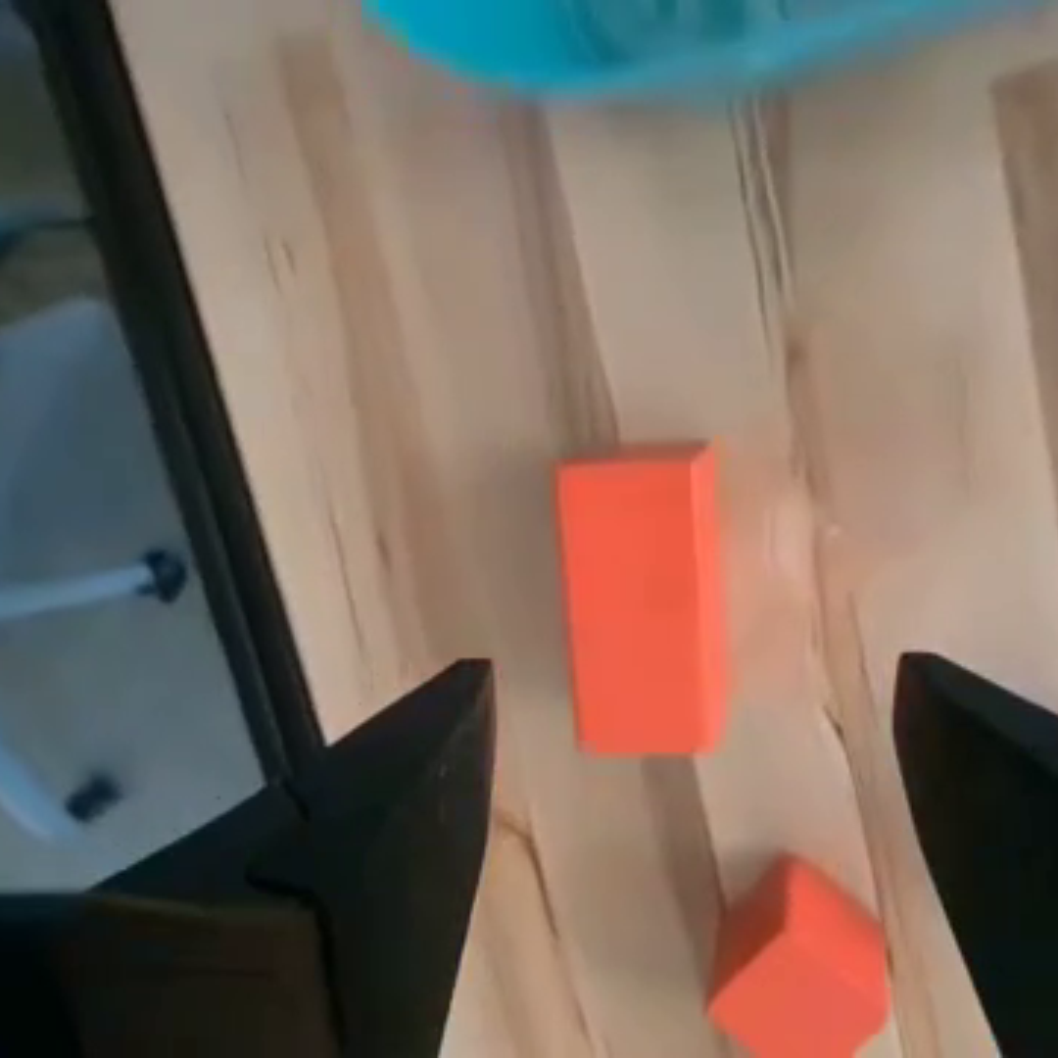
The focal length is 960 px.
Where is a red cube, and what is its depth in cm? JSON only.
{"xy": [797, 956], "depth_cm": 20.0}
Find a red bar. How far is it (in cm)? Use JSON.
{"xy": [642, 598], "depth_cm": 18.0}
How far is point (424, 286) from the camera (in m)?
0.216
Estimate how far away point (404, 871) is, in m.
0.075
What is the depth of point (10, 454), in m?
0.883
